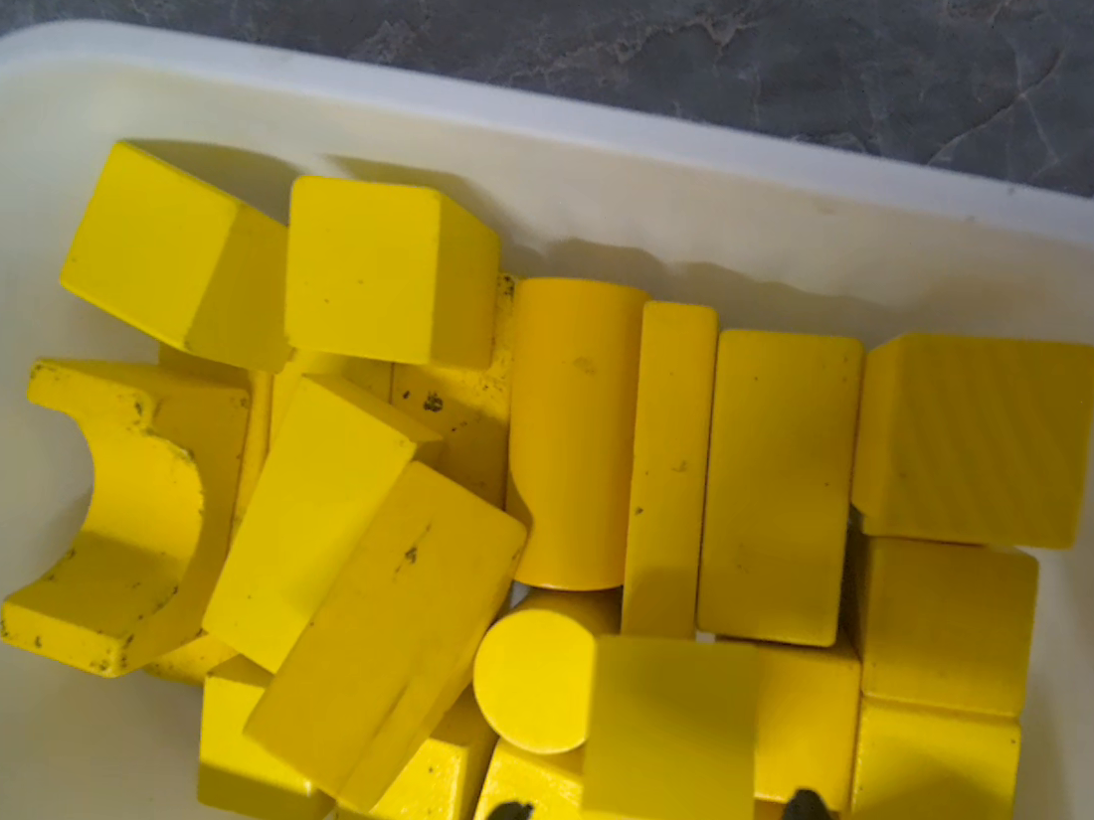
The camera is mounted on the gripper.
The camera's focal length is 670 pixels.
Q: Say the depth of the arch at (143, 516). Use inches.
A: 6.0 in
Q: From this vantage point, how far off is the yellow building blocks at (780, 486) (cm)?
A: 13.5 cm
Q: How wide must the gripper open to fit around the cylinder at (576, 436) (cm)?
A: 2.7 cm
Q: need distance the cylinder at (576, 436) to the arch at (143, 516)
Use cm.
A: 10.2 cm
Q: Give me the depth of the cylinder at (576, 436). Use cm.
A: 14.2 cm
